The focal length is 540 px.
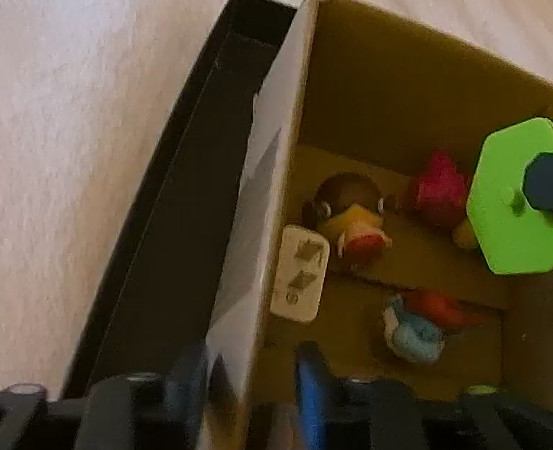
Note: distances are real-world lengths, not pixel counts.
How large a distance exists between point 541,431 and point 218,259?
180 mm

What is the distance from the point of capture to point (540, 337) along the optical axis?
229 millimetres

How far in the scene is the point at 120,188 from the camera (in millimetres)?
247

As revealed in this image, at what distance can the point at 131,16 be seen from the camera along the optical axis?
30.8 centimetres

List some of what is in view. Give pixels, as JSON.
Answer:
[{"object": "box wall", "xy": [253, 251]}]

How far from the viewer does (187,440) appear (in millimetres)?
95

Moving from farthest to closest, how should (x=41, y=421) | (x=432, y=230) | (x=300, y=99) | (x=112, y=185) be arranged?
(x=432, y=230), (x=112, y=185), (x=300, y=99), (x=41, y=421)

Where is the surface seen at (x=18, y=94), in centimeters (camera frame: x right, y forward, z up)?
(-13.8, 25.9, 7.0)

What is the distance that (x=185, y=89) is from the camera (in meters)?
0.257

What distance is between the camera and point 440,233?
27.7cm

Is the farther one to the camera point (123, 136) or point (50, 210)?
point (123, 136)

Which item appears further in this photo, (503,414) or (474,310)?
(474,310)

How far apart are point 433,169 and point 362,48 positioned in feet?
0.243

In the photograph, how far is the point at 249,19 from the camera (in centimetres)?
30.4

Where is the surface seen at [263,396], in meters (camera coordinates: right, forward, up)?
(-0.005, 0.209, -0.069)

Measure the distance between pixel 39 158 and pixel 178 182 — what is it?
7.1 centimetres

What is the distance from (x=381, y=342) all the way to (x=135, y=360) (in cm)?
11.0

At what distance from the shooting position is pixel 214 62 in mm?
299
